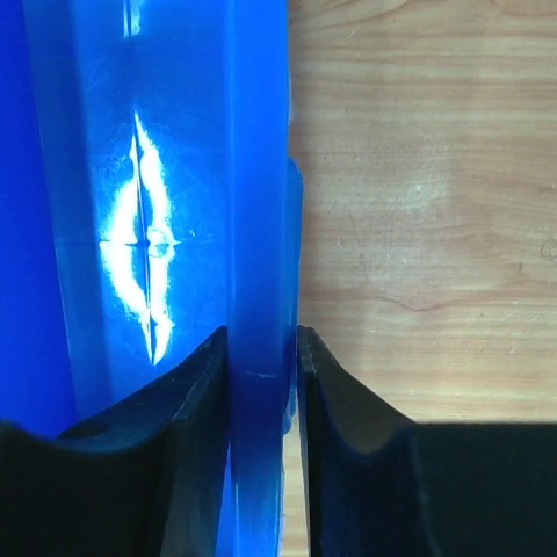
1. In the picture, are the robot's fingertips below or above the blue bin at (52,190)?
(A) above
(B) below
B
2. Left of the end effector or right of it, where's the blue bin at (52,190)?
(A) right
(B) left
B
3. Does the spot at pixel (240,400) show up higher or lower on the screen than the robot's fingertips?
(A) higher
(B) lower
B
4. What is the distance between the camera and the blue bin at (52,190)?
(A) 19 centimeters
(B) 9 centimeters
A
